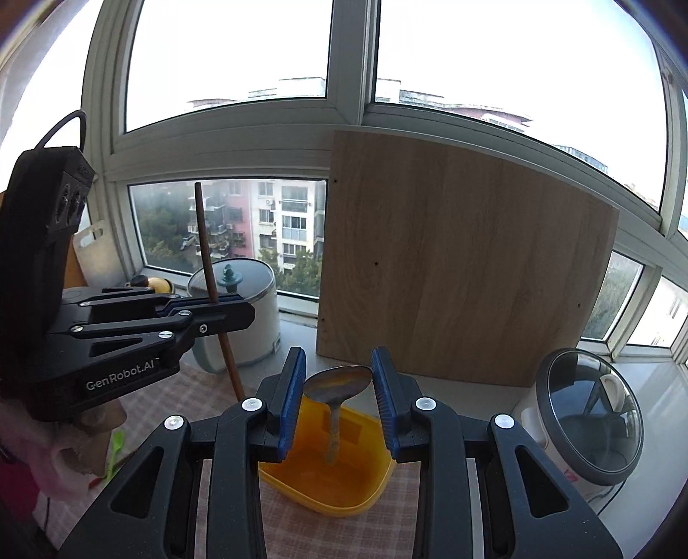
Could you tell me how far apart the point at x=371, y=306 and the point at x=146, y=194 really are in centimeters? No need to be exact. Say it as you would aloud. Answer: seventy centimetres
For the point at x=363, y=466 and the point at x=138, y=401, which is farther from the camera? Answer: the point at x=138, y=401
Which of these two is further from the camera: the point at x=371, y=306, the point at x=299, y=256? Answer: the point at x=299, y=256
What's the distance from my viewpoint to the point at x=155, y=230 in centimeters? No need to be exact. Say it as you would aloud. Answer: sixty-four centimetres
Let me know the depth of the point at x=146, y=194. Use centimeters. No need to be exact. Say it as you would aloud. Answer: fifty-eight centimetres
